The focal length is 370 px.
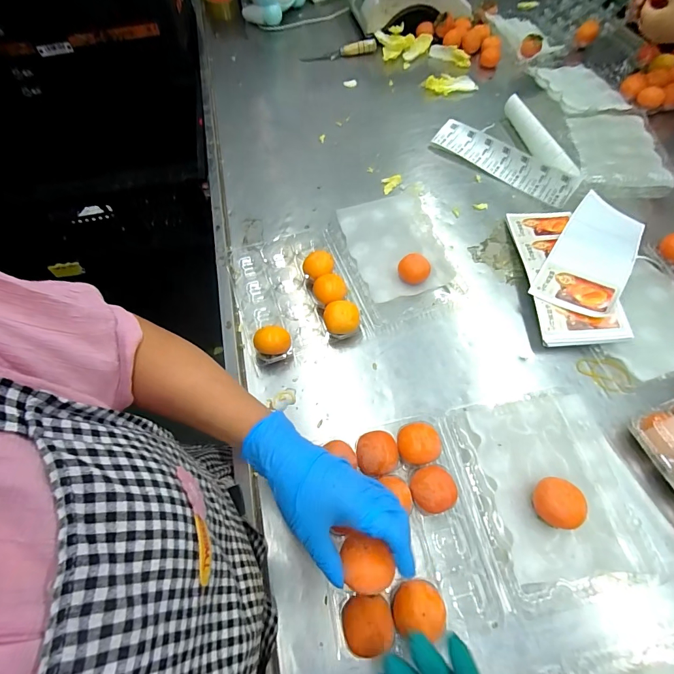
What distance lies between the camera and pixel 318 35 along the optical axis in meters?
1.066

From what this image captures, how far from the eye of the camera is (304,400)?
1.682ft

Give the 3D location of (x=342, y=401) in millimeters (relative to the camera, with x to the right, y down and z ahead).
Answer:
(8, 90, 508)

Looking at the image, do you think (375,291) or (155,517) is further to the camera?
(375,291)

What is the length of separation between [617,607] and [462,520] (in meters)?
0.169

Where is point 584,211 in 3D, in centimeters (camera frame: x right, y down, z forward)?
(42.0, -21.3, 62.2)

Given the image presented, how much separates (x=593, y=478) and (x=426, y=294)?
32.2 centimetres

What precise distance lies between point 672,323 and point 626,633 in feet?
1.321

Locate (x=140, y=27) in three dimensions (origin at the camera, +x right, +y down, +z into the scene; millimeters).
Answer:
(-467, -738, 875)

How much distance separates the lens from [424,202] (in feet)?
2.263

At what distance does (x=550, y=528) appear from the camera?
41.9 centimetres

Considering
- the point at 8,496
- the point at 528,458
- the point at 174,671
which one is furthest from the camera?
the point at 528,458

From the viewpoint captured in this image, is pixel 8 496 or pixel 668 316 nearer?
pixel 8 496

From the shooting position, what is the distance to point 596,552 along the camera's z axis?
1.338 ft

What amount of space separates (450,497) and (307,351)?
27.3 centimetres

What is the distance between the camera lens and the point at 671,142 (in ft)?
2.679

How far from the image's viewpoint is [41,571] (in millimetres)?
162

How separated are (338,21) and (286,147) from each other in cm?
59.3

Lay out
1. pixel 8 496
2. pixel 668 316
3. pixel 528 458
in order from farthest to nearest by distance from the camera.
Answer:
1. pixel 668 316
2. pixel 528 458
3. pixel 8 496

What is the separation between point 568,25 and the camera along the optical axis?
0.971m

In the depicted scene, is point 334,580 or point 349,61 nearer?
point 334,580

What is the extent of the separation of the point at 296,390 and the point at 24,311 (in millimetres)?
329

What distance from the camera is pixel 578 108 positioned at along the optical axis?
0.733 meters
